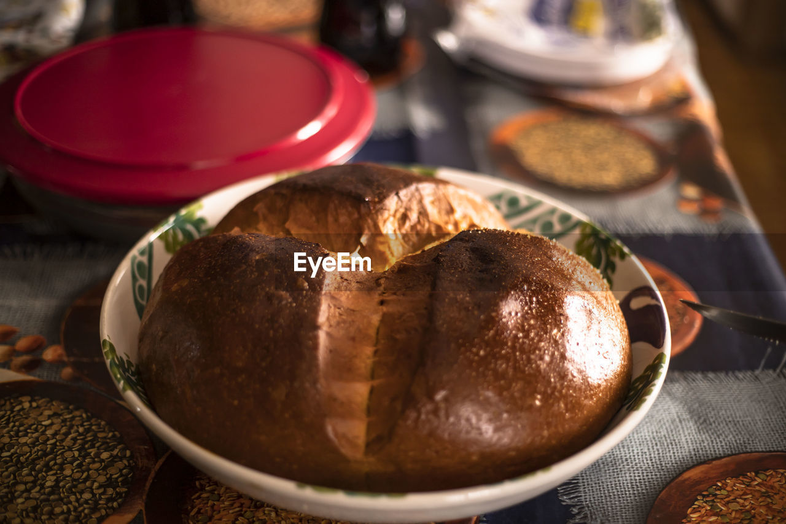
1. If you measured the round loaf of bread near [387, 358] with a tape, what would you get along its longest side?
Roughly 0.239 meters.
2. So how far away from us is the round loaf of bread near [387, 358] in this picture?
About 0.486 meters from the camera.
